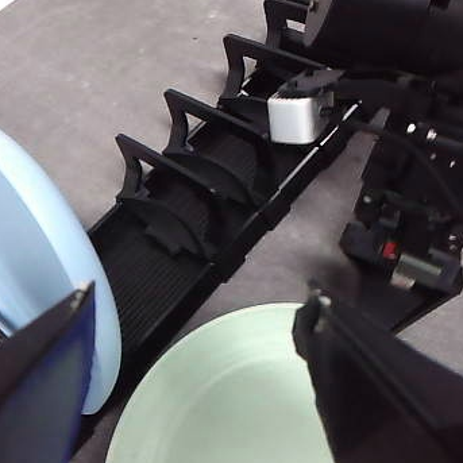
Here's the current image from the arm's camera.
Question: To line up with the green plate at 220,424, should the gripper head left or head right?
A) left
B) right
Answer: B

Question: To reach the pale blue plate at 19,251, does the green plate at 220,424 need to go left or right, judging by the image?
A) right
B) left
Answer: B

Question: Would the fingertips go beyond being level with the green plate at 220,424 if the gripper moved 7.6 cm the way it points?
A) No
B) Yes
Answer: A

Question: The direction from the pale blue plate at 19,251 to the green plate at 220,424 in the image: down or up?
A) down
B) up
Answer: A

